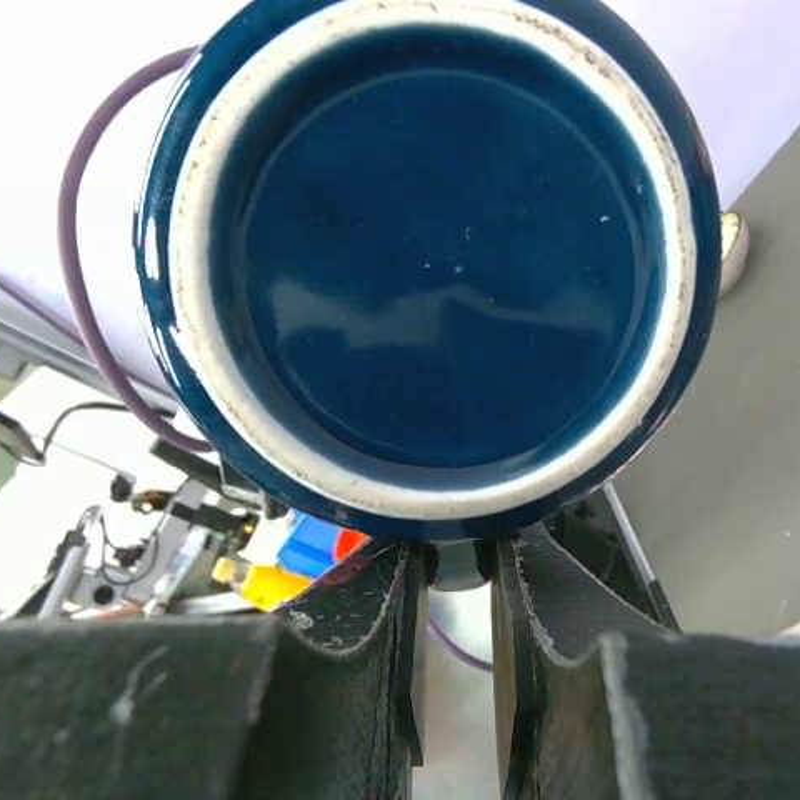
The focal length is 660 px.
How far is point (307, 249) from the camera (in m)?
0.09
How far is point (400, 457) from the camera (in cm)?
9.5
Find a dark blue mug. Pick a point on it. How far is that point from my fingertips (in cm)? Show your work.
Where the fingertips would meet: at (466, 494), depth ~ 14.9 cm
Dark blue mug: at (429, 220), depth ~ 8.8 cm
Forward = object depth - fingertip depth = 8.8 - 14.9 = -6.1 cm
Right of the fingertips ~ -0.4 cm
Down from the fingertips ~ -4.5 cm
Total distance = sqrt(forward**2 + right**2 + down**2) = sqrt((-6.1)**2 + (-0.4)**2 + (-4.5)**2) = 7.6 cm
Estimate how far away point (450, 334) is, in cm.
9.2
